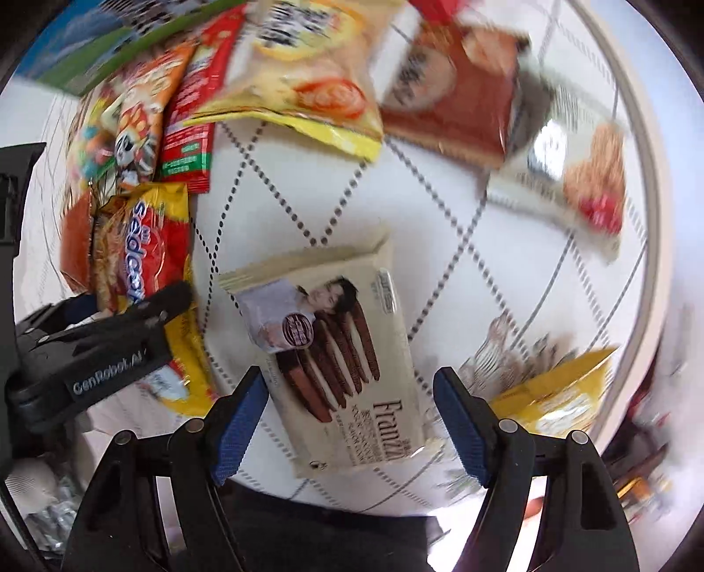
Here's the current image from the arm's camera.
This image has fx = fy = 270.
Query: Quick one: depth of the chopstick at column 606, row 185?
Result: I'd need a view that shows the chopstick, and this one doesn't.
Query: What distance is there between the spot at column 405, row 160 and the spot at column 504, row 241?
Result: About 5.7 cm
Query: Pick the nearer of the spot at column 493, row 300 and the spot at column 476, row 449.
Result: The spot at column 476, row 449
Query: Can the camera see the worktop right now? Yes or no?
Result: Yes
